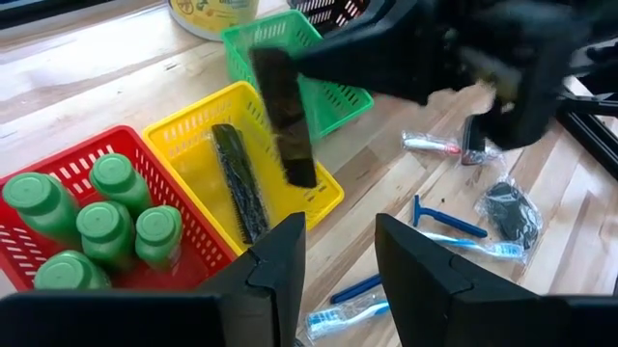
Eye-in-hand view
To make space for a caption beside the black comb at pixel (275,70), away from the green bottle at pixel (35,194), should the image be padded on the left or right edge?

Right

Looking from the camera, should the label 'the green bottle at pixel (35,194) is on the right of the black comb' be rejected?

Yes

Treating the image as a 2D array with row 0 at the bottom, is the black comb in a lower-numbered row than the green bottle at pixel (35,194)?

No

